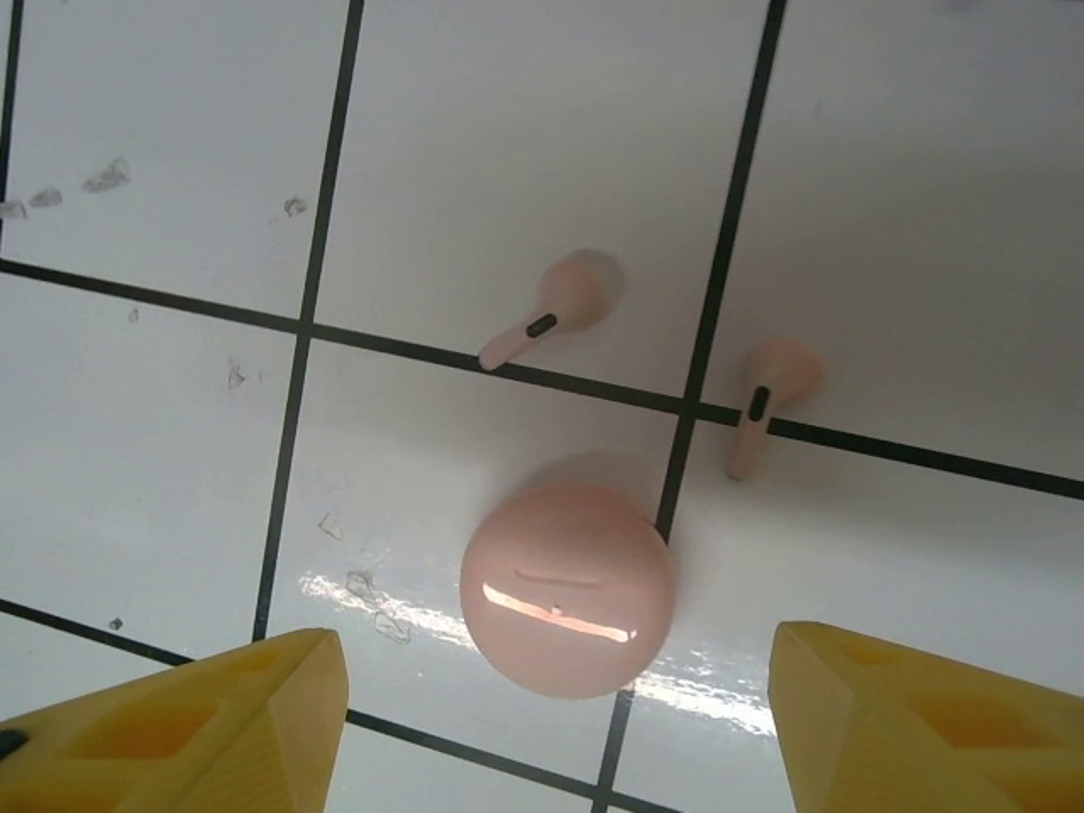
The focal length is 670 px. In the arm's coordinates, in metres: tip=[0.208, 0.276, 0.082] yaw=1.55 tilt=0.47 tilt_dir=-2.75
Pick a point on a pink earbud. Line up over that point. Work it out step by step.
Pink earbud: at (578, 297)
Where the gripper would land: (604, 563)
Offset right in the image ≈ -0.006 m
Offset up in the image ≈ 0.058 m
Image right, in the arm's axes = (cos(yaw), sin(yaw)) = (cos(1.55), sin(1.55)) = (0.021, 1.000)
Image up, in the arm's axes = (-sin(yaw), cos(yaw)) = (-1.000, 0.021)
Move = offset right * image right + offset up * image up = -0.006 * (0.021, 1.000) + 0.058 * (-1.000, 0.021) = (-0.058, -0.005) m
Goal = tip + move = (0.208, 0.276) + (-0.058, -0.005) = (0.150, 0.271) m
Length of the move = sqrt((-0.058)^2 + (-0.005)^2) = 0.058 m
Lined up before the move (within 0.02 m)? 0.058 >= 0.02, so no
